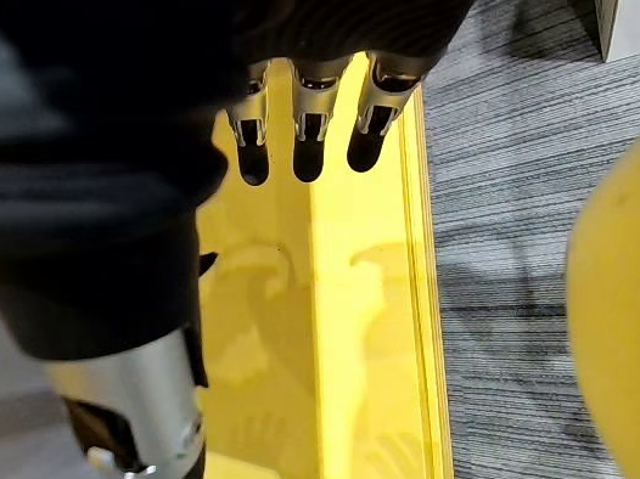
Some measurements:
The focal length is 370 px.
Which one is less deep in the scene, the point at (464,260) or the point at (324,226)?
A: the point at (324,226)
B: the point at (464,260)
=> A
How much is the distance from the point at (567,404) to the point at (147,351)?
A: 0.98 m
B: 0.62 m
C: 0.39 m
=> B
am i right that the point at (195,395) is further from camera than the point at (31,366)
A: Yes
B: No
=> B
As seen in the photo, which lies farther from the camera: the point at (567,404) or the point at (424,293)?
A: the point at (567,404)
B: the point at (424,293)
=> A
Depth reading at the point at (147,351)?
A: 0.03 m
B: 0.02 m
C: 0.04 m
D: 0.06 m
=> D
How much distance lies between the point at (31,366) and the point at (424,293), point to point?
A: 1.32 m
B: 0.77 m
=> B
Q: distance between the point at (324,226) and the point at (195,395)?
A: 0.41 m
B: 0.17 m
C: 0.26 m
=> A
